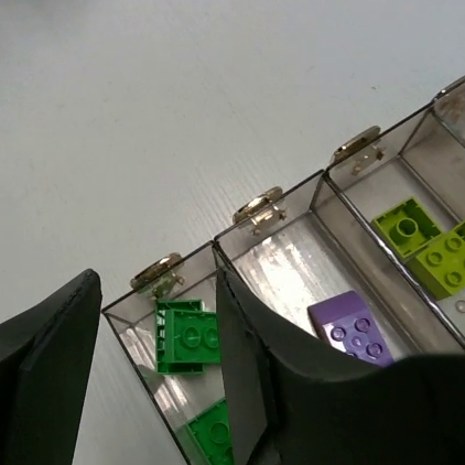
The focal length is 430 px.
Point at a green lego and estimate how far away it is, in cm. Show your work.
Location: (407, 225)
Opposite edges: (392, 209), (422, 247)
Span in the image = √((422 - 392)² + (247 - 209)²) = 48 px
Physical span ≈ 3.1 cm
Distance = focal length · physical span / span in the image = 430 · 3.1 / 48 = 27.8 cm
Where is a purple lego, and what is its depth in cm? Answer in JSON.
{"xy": [343, 320], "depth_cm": 27.3}
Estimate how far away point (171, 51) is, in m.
0.386
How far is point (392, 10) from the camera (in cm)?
36.3
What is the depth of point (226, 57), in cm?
37.4
